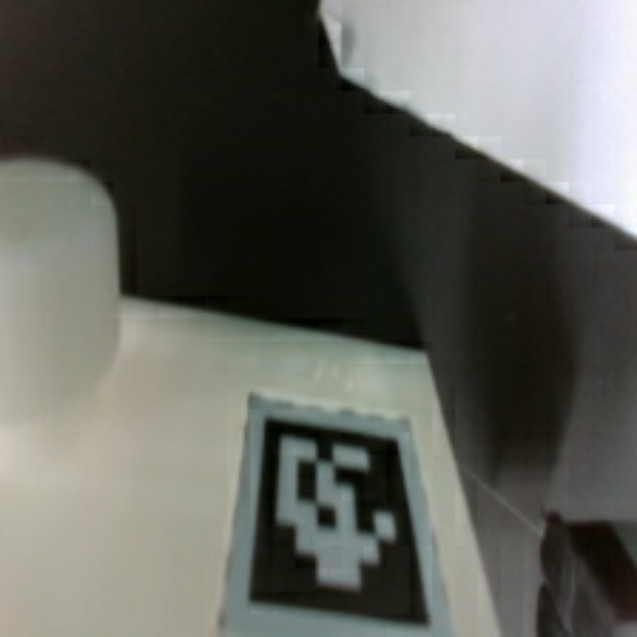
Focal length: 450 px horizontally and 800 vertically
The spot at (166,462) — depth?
6.1 cm
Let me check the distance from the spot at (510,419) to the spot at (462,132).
3.6 cm
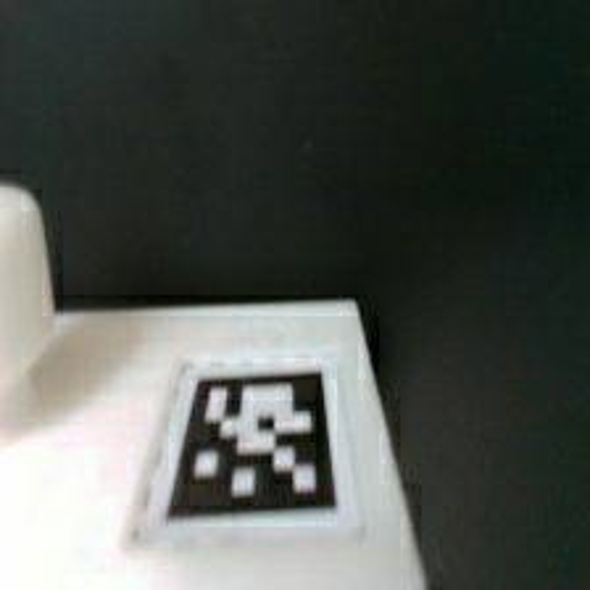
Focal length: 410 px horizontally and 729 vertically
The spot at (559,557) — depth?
10.4 cm
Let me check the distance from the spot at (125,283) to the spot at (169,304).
0.9 cm
